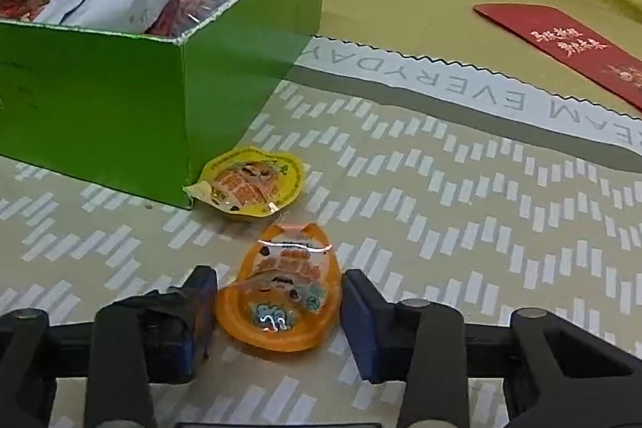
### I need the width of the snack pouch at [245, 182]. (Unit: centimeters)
3.7 centimeters.

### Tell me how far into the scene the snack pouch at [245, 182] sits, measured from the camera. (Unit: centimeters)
19.3 centimeters.

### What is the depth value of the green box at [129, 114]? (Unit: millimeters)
183 millimeters.

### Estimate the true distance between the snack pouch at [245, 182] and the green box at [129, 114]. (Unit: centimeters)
4.8 centimeters.

